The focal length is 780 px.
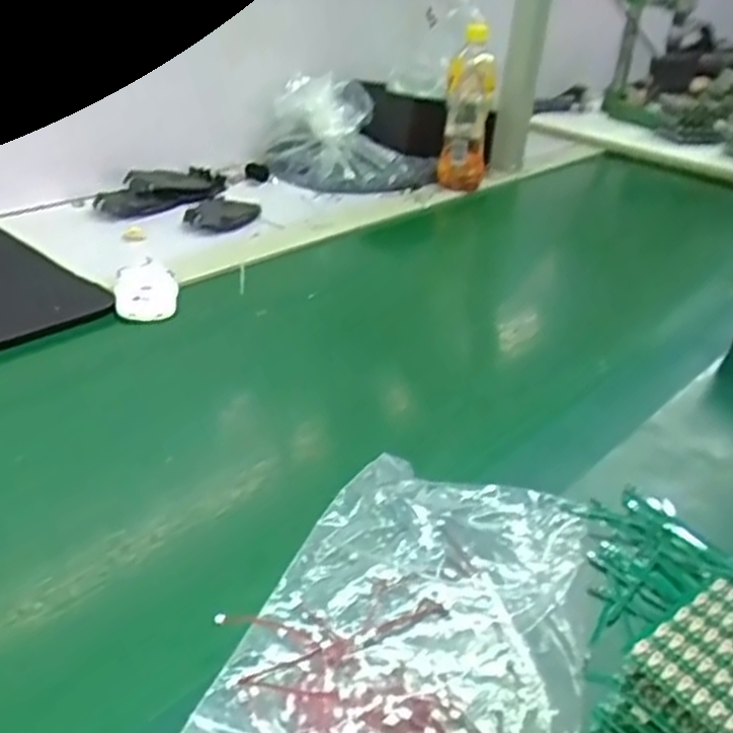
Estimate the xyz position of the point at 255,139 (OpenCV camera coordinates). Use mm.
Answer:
(-165, -338, 1161)

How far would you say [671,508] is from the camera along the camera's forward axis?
0.534m

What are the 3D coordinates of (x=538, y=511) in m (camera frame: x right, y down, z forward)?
(0.113, 0.096, 0.515)

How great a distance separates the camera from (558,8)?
69.24 inches

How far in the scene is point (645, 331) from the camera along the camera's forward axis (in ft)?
3.137

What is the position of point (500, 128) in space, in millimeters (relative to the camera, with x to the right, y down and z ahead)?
(212, -377, 1235)

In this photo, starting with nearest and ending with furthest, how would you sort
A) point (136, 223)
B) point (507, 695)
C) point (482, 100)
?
point (507, 695) < point (136, 223) < point (482, 100)

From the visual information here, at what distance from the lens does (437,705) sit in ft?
1.251

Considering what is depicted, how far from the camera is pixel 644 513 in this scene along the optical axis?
0.535m

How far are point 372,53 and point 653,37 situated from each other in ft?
1.987

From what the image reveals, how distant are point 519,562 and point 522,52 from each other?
2.988 feet

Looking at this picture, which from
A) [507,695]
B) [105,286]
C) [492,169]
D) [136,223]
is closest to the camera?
[507,695]

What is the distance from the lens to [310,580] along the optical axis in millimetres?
446

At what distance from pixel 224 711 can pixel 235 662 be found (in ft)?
0.096

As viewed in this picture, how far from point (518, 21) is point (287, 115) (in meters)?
0.368

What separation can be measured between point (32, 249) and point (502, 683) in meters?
0.692

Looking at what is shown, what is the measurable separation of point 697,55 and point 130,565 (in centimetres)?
151.4

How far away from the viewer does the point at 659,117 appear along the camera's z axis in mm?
1446

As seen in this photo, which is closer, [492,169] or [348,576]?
[348,576]

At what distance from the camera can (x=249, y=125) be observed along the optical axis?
1.165 m

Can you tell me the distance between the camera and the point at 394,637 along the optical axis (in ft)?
1.396

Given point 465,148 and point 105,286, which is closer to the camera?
point 105,286

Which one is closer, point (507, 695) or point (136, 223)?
point (507, 695)
